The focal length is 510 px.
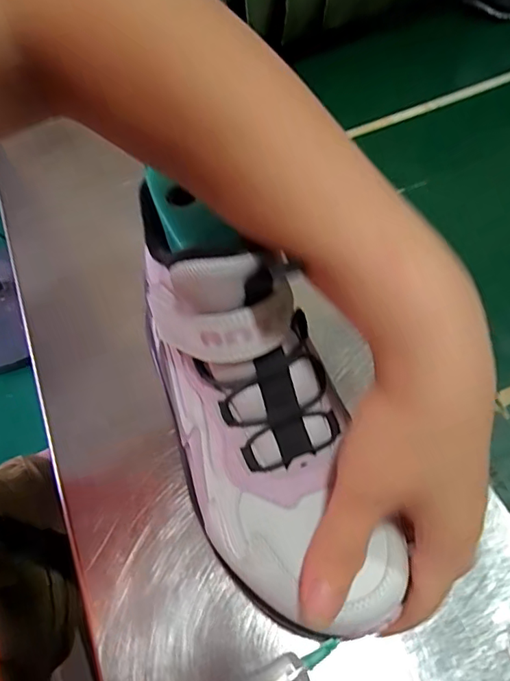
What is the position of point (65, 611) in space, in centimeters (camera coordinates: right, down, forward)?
(-17.8, 25.4, 47.6)

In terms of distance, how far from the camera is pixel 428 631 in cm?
25.5

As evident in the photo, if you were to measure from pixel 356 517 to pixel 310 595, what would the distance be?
39 millimetres

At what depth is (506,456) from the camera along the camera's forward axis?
34.1 cm

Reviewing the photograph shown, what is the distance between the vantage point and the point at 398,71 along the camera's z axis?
662 mm

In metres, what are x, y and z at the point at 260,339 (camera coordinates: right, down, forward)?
(0.002, 0.000, 0.219)

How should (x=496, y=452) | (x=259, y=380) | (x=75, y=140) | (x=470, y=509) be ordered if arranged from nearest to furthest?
(x=470, y=509) → (x=259, y=380) → (x=496, y=452) → (x=75, y=140)

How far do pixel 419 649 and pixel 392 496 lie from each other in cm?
11.5

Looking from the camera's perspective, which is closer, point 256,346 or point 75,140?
point 256,346

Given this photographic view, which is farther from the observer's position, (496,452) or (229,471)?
(496,452)

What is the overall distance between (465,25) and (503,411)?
21.12 inches

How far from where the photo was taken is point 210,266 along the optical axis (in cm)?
19.8

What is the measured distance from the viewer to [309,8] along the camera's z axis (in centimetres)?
54.6

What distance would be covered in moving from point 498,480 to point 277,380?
19.4 centimetres

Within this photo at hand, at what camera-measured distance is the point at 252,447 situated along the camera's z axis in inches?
9.48

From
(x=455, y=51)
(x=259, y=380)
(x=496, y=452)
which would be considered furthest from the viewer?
(x=455, y=51)

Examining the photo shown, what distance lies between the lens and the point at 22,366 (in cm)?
126.9

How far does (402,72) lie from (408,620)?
0.656 metres

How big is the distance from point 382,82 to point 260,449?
607 millimetres

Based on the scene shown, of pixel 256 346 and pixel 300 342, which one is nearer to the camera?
pixel 256 346

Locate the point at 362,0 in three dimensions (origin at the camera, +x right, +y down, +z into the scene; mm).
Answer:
(118, -375, 560)

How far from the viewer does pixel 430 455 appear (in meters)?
0.183

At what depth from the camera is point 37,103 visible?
0.599ft
